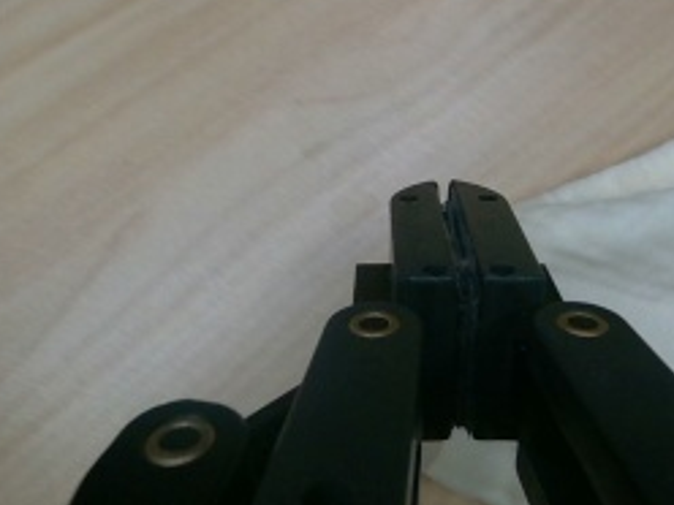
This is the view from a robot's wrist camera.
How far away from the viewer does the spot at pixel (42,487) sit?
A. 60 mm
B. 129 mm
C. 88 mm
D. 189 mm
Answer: B.
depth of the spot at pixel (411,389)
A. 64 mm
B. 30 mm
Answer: A.
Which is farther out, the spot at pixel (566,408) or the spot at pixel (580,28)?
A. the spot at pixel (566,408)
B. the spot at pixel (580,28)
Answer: B.
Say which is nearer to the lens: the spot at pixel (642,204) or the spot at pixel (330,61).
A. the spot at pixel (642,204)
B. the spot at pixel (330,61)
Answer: A.
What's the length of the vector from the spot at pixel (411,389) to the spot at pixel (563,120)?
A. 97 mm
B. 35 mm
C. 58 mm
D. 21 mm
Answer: A.
